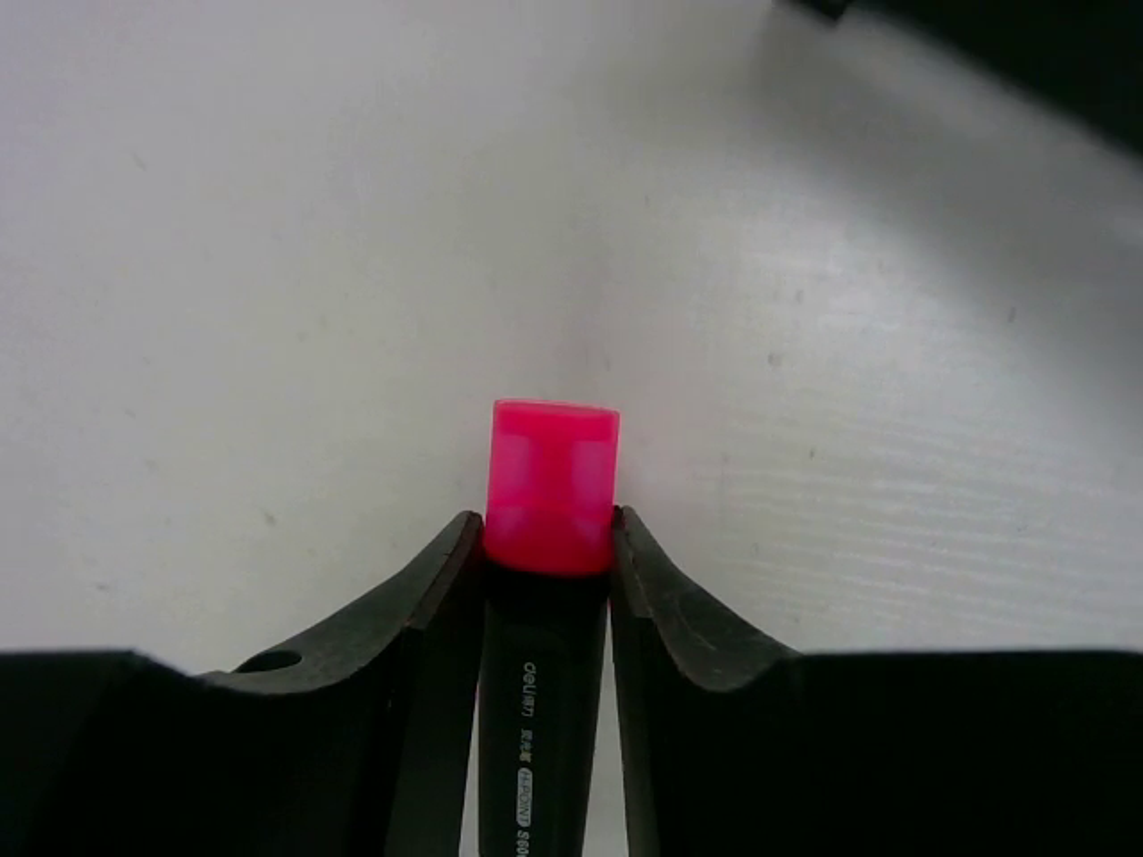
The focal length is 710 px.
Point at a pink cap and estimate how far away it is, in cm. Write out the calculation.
Pixel: (552, 484)
Opposite edges: (488, 484), (613, 493)
Size in pixels = √((613 - 488)² + (493 - 484)²) = 125 px
Real size ≈ 2.4 cm
Distance from the camera = focal length · real size / size in pixels = 710 · 2.4 / 125 = 13.6 cm
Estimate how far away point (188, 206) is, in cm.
21.4
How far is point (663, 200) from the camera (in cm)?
18.5
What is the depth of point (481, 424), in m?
0.20
